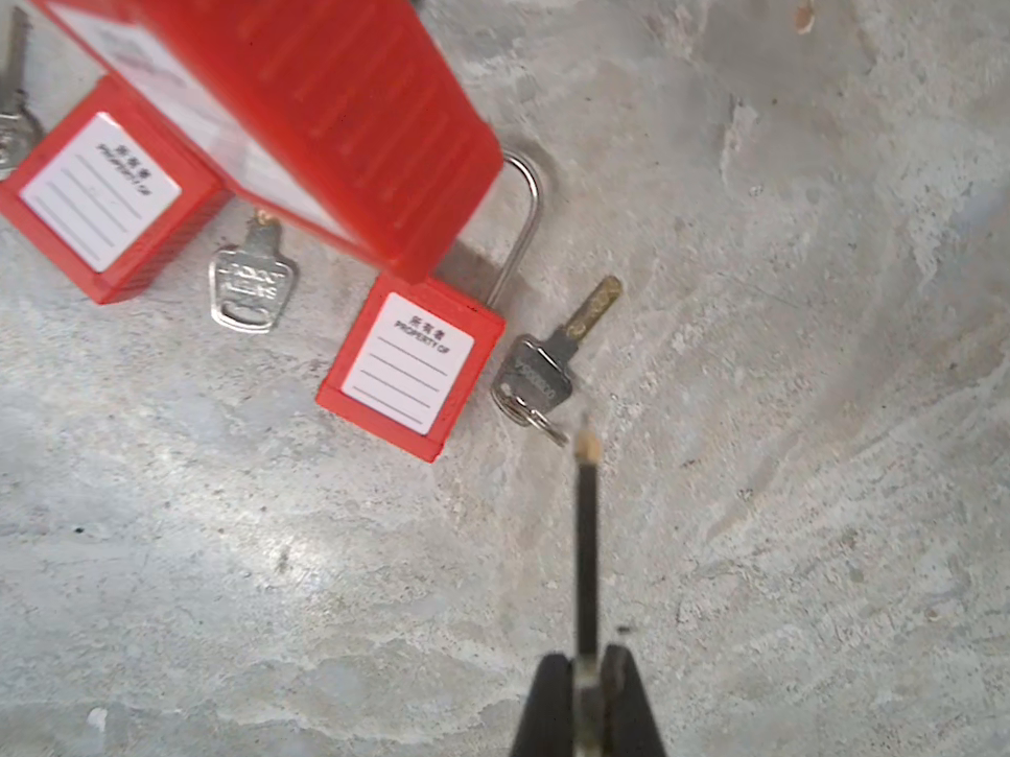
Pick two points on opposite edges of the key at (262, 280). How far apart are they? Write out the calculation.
True size ≈ 2.5 cm
Edge pixels: (215, 253), (290, 296)
Apparent size = √((290 − 215)² + (296 − 253)²) = 86 px
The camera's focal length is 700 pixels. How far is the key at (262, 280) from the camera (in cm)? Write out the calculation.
Depth = focal length × true size ÷ apparent size = 700 × 2.5 ÷ 86 = 20.3 cm
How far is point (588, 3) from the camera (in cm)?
21.9
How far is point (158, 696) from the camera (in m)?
0.22
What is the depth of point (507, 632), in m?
0.23
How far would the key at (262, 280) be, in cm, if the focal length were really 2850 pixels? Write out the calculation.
Depth = focal length × true size ÷ apparent size = 2850 × 2.5 ÷ 86 = 82.8 cm
